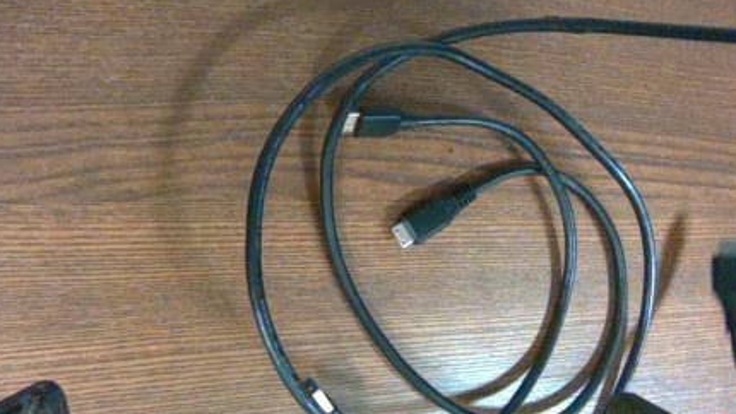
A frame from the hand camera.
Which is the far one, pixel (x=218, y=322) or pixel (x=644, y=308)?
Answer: Pixel (x=644, y=308)
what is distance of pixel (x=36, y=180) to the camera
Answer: Approx. 20.5 cm
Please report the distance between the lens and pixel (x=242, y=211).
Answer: Approx. 23.3 cm
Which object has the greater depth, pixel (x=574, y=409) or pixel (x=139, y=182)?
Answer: Pixel (x=574, y=409)
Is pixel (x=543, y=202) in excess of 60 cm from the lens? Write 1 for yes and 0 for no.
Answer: 0
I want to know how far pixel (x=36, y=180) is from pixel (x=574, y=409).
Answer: Approx. 27.3 cm
